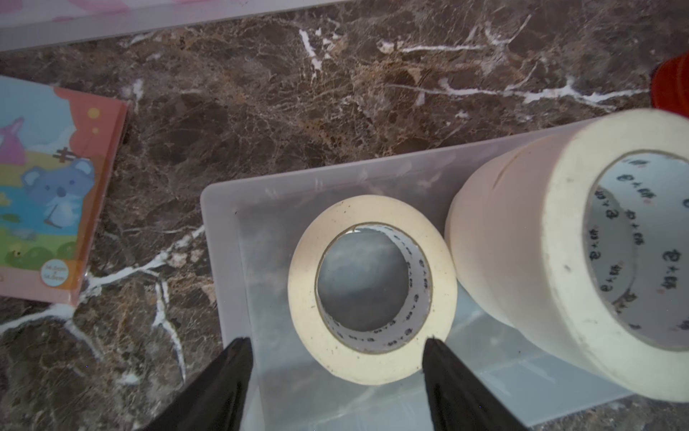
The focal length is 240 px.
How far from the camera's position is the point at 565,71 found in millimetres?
238

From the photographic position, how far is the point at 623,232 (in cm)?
14.7

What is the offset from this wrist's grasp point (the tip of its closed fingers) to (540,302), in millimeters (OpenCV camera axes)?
(84, -16, 4)

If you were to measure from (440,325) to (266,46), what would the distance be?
25.0 centimetres

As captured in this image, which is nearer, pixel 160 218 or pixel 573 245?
pixel 573 245

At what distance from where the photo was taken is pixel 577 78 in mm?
239

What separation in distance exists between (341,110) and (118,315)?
22.9 centimetres

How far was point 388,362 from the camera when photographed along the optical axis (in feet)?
0.510

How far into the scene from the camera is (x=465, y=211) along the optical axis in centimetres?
16.0

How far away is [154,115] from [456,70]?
10.52 inches

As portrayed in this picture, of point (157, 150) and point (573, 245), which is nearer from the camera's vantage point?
point (573, 245)

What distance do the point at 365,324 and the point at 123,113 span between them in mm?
247

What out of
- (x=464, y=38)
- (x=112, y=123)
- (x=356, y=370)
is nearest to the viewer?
(x=356, y=370)

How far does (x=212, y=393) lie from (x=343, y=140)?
0.182 meters

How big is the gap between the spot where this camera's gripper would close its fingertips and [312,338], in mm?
63

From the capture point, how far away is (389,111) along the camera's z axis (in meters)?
0.216

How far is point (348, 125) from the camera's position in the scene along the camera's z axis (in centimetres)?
21.1

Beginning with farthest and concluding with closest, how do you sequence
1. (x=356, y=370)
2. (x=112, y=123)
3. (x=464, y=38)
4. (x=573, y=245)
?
1. (x=464, y=38)
2. (x=112, y=123)
3. (x=356, y=370)
4. (x=573, y=245)

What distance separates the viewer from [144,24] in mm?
204

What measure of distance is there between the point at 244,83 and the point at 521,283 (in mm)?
231

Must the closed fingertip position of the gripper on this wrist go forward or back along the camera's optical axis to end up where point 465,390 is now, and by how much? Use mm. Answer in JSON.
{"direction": "back", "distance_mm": 28}

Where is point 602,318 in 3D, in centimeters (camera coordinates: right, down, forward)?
(10.3, 3.8, 9.3)

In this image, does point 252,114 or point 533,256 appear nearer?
point 533,256

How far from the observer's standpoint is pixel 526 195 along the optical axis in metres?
0.107

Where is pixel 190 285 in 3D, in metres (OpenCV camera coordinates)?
(-0.113, 0.051, 0.185)

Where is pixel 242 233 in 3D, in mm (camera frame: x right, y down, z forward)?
(-76, 14, 191)

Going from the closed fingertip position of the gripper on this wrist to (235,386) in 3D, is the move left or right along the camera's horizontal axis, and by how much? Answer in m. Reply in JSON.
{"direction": "left", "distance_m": 0.035}
